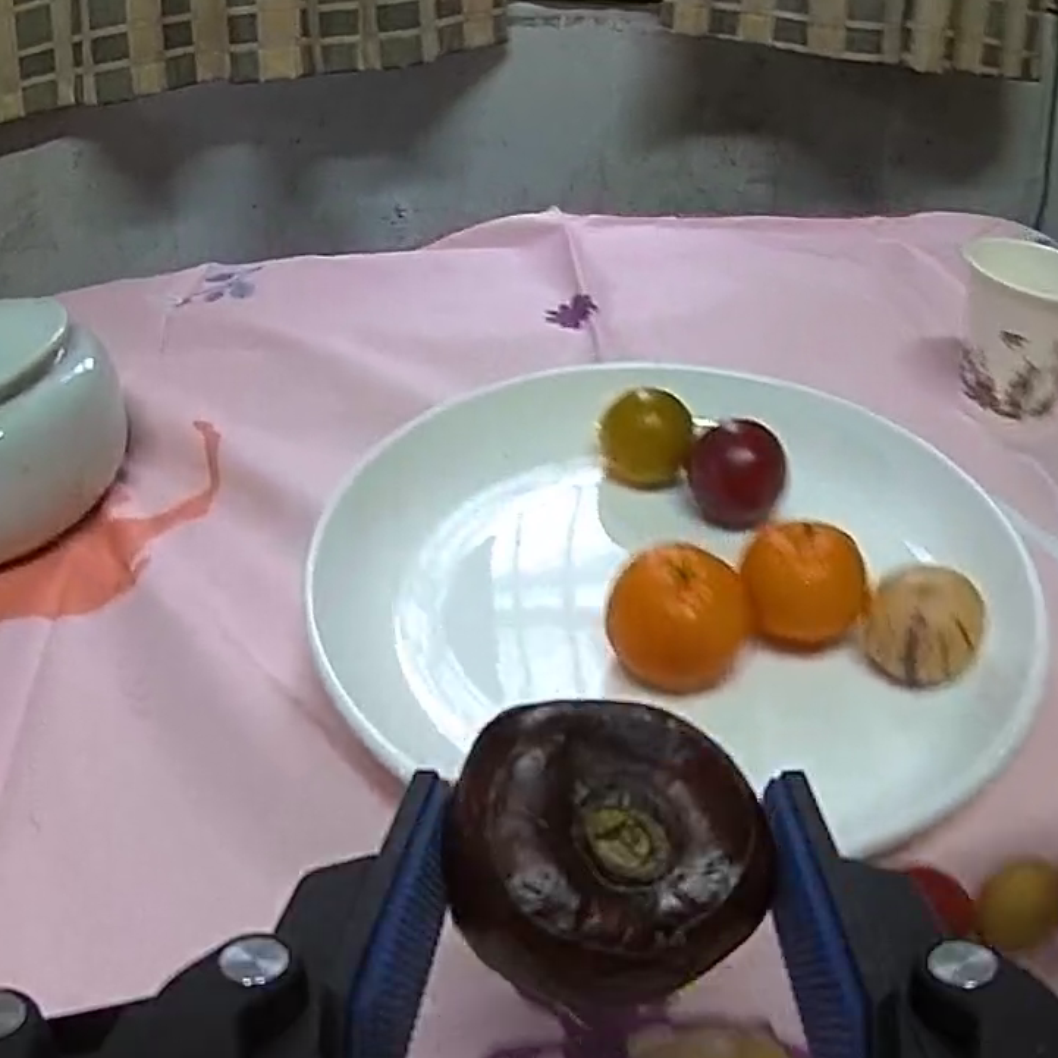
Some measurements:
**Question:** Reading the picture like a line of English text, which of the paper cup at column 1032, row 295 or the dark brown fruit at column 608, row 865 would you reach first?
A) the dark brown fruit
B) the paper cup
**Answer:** A

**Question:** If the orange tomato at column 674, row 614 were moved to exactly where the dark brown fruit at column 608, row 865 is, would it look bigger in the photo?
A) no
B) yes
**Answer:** B

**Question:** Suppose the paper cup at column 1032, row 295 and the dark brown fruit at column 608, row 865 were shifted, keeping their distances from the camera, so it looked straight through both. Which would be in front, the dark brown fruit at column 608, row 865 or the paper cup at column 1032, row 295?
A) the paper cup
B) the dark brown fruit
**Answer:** B

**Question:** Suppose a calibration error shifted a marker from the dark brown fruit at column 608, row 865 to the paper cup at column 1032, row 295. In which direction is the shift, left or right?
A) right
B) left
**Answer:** A

